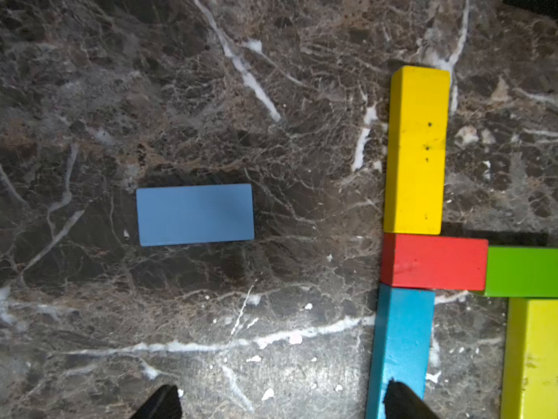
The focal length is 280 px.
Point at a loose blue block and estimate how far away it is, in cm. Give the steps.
Location: (195, 214)
Endpoints: (137, 217), (253, 211)
Apparent span = √((253 - 137)² + (217 - 211)²) = 116 px
Physical span ≈ 6.1 cm
Depth = focal length · physical span / apparent span = 280 · 6.1 / 116 = 14.7 cm
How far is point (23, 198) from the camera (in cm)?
15.0
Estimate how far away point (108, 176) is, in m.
0.155
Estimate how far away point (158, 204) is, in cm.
14.5
